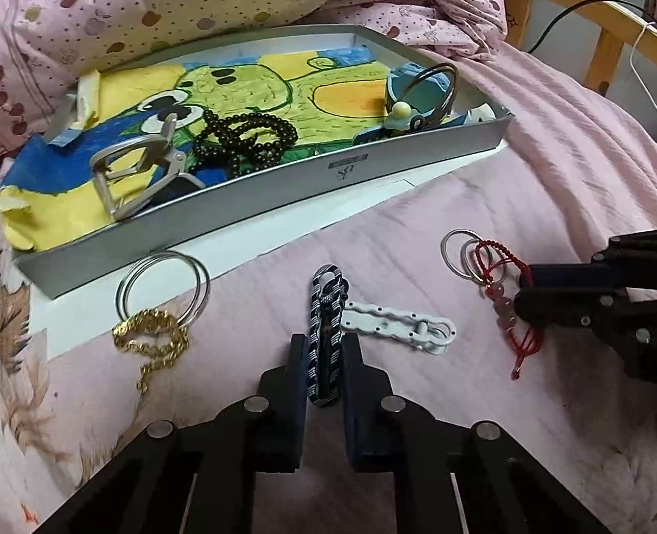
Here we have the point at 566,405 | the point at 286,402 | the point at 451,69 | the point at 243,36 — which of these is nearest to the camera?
the point at 286,402

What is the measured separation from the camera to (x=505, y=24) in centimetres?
30.3

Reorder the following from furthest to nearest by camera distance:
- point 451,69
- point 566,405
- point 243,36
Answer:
point 243,36 → point 451,69 → point 566,405

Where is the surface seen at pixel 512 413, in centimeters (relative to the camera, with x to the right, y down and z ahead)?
(7.7, 6.1, 10.4)

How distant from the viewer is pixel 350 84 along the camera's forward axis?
0.259m

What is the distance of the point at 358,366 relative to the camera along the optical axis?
10.0 cm

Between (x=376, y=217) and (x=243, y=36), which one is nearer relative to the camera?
(x=376, y=217)

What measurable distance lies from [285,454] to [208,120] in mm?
220

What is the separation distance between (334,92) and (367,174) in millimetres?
128

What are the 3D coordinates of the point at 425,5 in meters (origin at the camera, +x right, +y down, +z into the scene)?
(0.147, -0.386, 0.328)

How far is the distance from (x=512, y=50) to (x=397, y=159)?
431mm

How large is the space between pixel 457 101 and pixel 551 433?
270mm

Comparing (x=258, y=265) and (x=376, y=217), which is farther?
(x=376, y=217)

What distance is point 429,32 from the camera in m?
0.319

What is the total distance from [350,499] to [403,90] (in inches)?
9.26

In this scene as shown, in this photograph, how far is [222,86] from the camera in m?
0.245

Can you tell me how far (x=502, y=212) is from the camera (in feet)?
0.567

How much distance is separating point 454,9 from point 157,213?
46.8 centimetres

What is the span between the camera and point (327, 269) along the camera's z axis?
0.140 meters

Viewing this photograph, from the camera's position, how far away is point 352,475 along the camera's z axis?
0.091m

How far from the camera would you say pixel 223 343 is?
0.118 m

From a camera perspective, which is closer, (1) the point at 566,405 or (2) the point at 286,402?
(2) the point at 286,402

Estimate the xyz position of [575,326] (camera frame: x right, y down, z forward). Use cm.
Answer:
(11.5, 2.8, 11.0)
